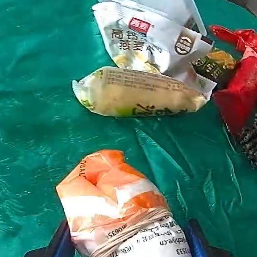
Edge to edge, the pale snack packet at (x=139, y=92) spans 0.03m.
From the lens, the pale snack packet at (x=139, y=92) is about 0.17m away.
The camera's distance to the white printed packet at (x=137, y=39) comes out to 0.19m.
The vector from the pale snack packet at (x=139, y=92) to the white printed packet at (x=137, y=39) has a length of 0.05m.
